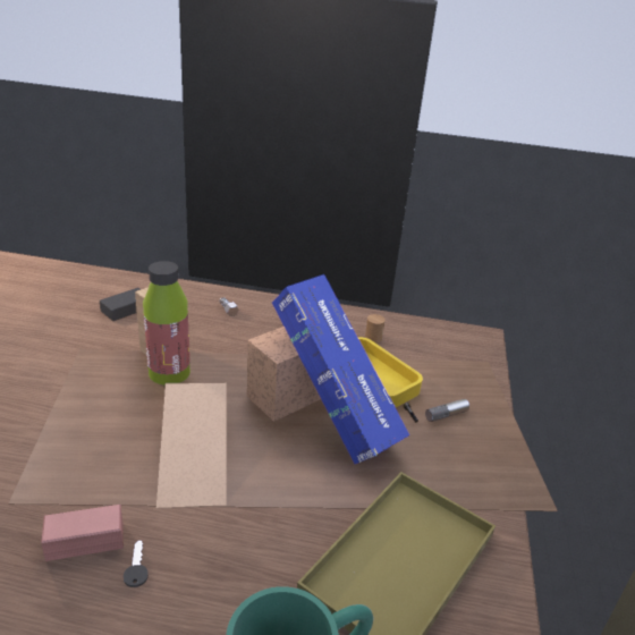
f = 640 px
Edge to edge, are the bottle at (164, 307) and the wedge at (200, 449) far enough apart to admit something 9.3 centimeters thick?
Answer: No.
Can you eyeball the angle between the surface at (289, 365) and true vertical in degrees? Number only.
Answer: 1
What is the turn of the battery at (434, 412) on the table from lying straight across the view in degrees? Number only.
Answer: 26
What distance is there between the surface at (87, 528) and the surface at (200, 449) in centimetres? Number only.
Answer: 13.0
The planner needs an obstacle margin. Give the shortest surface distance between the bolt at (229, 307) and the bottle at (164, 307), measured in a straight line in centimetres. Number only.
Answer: 11.3
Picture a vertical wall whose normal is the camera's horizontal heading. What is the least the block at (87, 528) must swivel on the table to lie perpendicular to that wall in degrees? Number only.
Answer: 72
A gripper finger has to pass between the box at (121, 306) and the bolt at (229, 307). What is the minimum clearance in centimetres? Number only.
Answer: 8.9
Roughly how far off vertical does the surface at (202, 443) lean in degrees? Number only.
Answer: 75
